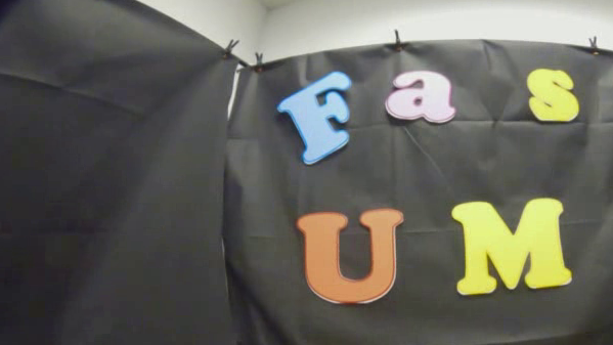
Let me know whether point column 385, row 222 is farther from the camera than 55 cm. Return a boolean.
true
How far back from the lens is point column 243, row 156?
120.2 cm
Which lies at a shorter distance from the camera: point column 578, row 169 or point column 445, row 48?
point column 578, row 169
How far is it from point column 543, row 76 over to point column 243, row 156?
113.7 cm
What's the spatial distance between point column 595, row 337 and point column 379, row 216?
79.4 cm
